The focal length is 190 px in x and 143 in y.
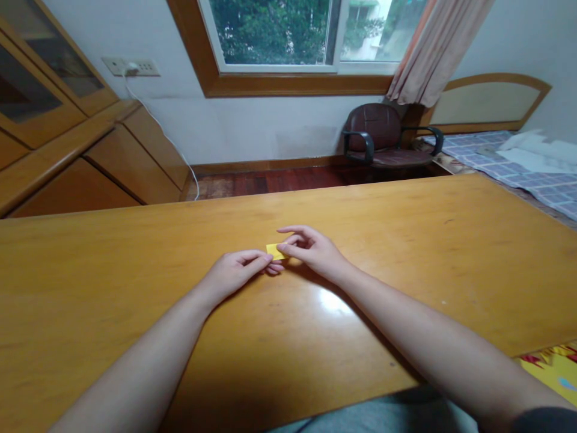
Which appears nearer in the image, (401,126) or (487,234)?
(487,234)

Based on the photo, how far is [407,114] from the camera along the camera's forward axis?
1381mm

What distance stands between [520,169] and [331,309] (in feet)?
5.671

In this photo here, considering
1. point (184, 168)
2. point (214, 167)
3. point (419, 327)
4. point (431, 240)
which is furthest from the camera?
point (214, 167)

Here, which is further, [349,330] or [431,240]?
[431,240]

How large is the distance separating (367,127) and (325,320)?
1614 millimetres

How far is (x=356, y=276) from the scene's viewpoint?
27.3 centimetres

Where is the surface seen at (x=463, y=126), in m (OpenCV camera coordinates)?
(1.437, -0.980, 1.425)

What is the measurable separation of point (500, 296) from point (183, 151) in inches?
77.56

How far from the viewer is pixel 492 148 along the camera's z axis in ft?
4.196

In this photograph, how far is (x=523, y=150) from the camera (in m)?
1.256

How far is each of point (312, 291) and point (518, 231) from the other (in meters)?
0.495

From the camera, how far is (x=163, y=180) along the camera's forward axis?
4.215ft

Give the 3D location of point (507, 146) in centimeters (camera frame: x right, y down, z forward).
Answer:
(165.6, -70.8, 128.3)

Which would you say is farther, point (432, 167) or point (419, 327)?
point (432, 167)

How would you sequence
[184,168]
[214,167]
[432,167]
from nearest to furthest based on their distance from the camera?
[432,167], [184,168], [214,167]

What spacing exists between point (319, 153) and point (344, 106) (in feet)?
1.606

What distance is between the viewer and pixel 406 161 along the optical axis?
1.197 metres

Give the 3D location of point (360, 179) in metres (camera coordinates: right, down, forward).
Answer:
(0.740, -0.493, 1.851)

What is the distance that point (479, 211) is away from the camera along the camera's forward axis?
42.1 cm

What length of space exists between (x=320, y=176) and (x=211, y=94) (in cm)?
106.9

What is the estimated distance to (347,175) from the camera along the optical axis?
1.767 meters

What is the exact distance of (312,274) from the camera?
343 mm
